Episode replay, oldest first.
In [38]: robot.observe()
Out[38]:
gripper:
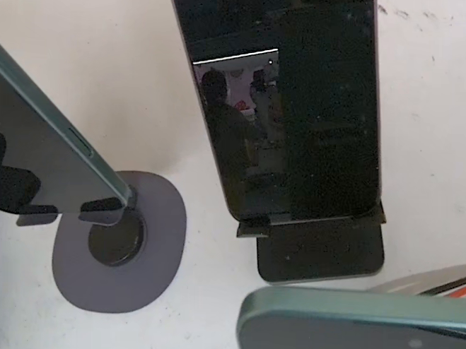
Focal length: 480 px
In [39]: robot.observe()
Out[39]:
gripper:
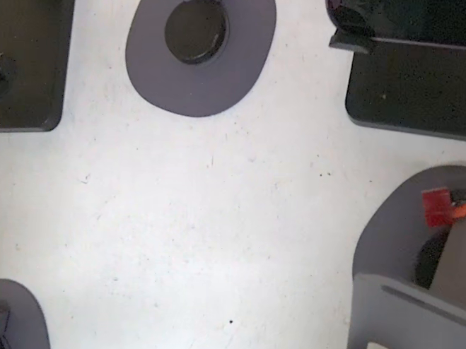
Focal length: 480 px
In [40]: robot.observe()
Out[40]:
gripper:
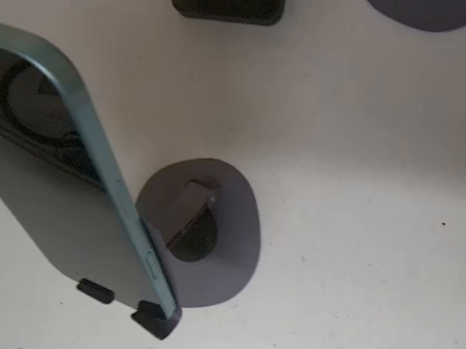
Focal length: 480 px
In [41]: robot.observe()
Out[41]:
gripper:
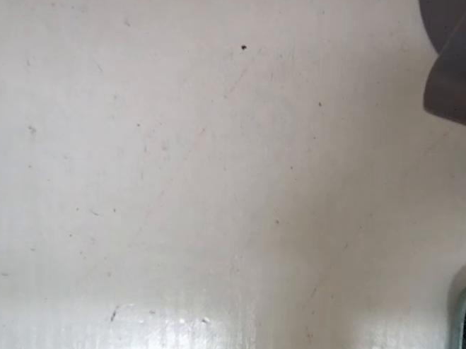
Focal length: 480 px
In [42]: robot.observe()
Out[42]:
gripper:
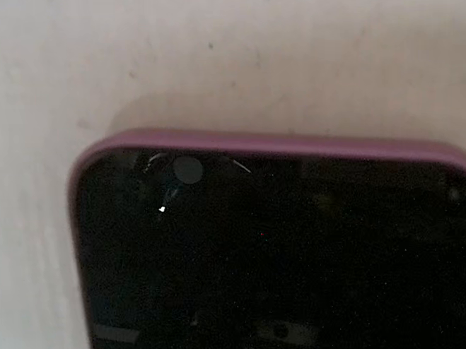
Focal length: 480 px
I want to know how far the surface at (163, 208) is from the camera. 0.080 meters
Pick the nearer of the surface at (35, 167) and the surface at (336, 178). the surface at (336, 178)
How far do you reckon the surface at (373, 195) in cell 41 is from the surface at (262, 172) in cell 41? 0.039 meters
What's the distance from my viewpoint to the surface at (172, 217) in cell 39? 0.247 meters
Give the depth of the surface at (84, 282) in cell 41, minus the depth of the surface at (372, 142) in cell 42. 0.099 meters
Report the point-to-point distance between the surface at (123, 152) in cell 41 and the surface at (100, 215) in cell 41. 0.022 meters
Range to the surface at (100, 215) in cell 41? 0.174 meters
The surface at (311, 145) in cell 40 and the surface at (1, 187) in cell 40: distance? 0.153 meters
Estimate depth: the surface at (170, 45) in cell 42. 0.081 meters
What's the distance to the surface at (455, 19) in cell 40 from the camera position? 0.247 meters
